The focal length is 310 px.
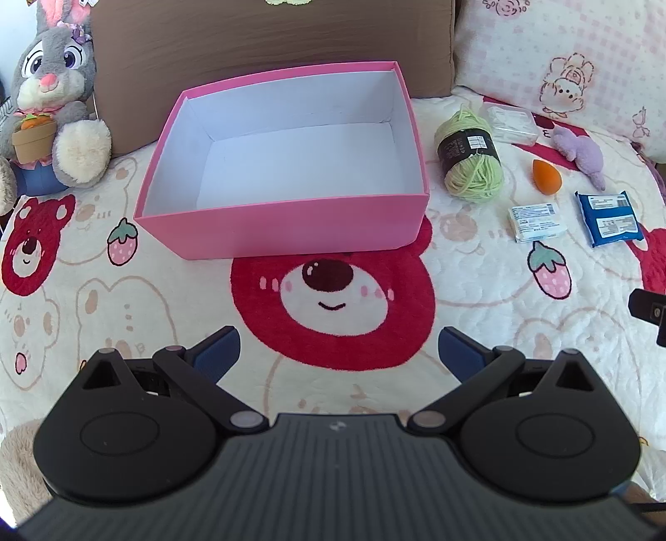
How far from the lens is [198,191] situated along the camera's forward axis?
0.403 metres

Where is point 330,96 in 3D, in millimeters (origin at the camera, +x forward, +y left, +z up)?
(373, 7, 212)

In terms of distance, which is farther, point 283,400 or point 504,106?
point 504,106

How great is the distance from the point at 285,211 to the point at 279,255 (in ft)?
0.309

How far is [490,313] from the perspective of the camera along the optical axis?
309 millimetres

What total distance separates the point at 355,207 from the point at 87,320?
0.398 m

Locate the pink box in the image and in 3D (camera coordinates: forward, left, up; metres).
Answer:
(283, 225), at (0.288, 0.049, 0.029)

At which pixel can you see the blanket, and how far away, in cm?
(333, 291), 33.4 cm

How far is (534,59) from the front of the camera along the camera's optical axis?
13.29 inches

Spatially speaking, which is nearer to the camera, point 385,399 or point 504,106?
point 385,399

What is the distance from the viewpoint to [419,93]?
433 mm

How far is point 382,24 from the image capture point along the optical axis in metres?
0.327

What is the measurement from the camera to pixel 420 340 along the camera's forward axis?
305mm

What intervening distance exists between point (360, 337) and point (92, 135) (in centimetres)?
52.9

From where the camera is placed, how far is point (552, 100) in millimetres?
387

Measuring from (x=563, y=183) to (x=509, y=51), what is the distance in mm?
218

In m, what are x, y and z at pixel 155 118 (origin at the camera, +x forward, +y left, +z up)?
(0.413, 0.298, 0.228)

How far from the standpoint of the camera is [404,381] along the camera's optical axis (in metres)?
0.286
